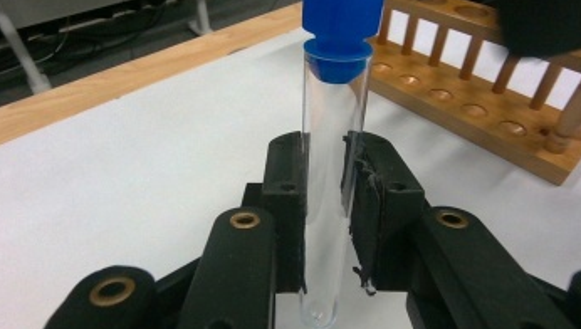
distance camera the blue cap located at 343,12
(a) 4.2 centimetres
(b) 2.9 centimetres
(c) 6.1 centimetres
(d) 8.9 centimetres
-> c
Depth to the wooden rack located at 492,86, please.
(a) 30.1 centimetres
(b) 11.1 centimetres
(c) 49.5 centimetres
(d) 18.3 centimetres
-> a
Distance between the blue cap located at 343,12 and pixel 469,103 please
(a) 121.6 centimetres
(b) 259.5 centimetres
(c) 56.9 centimetres
(d) 26.7 centimetres
-> d
